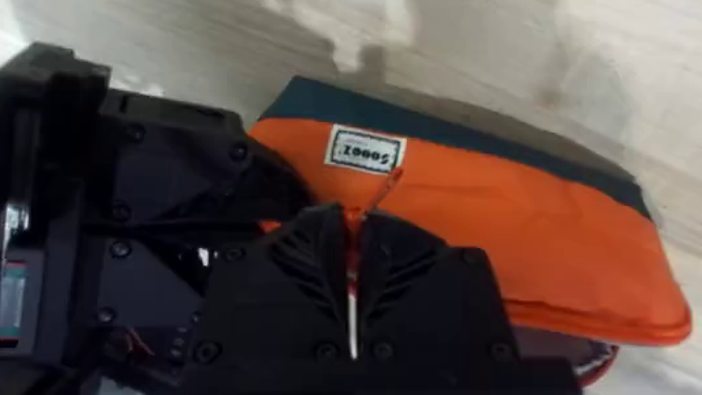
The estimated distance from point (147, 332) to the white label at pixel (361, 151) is 0.30 m.
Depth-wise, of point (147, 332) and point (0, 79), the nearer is point (0, 79).
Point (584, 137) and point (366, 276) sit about 0.16 m from each other.
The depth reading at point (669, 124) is 0.24 m.
